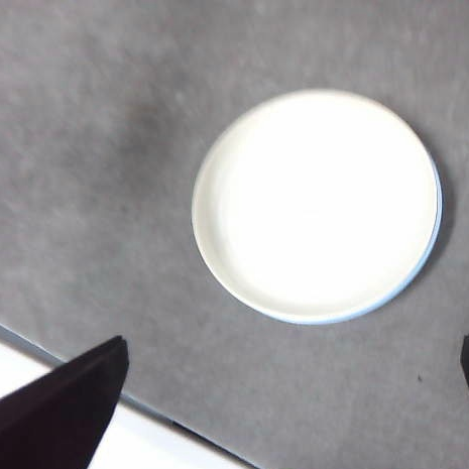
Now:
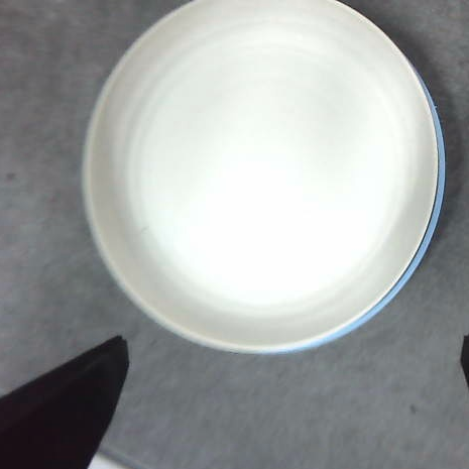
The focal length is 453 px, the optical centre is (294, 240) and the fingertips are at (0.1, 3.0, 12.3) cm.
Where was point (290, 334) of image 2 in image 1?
[322, 311]
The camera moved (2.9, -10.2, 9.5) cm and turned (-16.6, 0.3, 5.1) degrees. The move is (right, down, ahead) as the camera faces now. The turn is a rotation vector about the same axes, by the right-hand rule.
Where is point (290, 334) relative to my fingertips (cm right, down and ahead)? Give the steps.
Same point in image 1: (322, 311)
Lens distortion: small
Corrected for the turn = (322, 311) rotated by (16.6, -0.3, -5.1) degrees = (320, 176)
Shift in y = 176 - 334 = -158 px
Pixels from centre = 176 - 240 = -64 px
Depth = (focal length · move down - pixels from centre · move ahead) / shift = (453 · (-10.2) - (-64) · 9.5) / (-158) = (-4620.6 - (-608)) / (-158) = -4012.6 / (-158) = 25.4 cm
Right of the camera = (x - centre x) · depth / focal length = (290 - 294) · 25.4 / 453 = -0.2 cm
Down from the camera = (y - centre y) · depth / focal length = (334 - 240) · 25.4 / 453 = 5.3 cm
From the fingertips = (right, down, depth) - fingertips = (-0.2, 5.3, 25.4) - (0.1, 3.0, 12.3) = (-0.3, 2.3, 13.1) cm
Is that point where the fingertips would close? no
